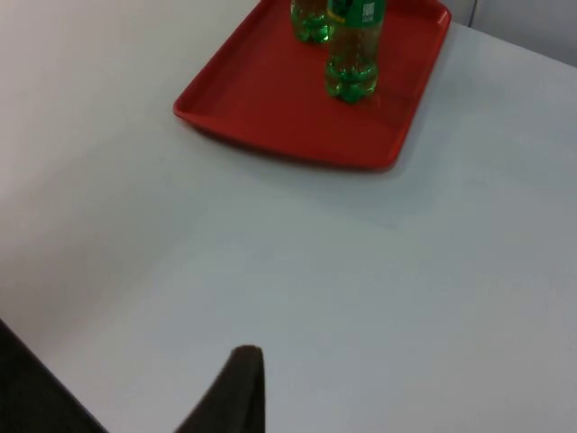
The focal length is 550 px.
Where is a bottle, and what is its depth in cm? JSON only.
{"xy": [355, 20], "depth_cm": 55.7}
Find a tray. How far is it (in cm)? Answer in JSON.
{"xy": [259, 96], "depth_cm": 65.2}
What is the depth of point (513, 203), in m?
0.541
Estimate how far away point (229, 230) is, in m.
0.520
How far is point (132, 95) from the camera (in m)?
0.656
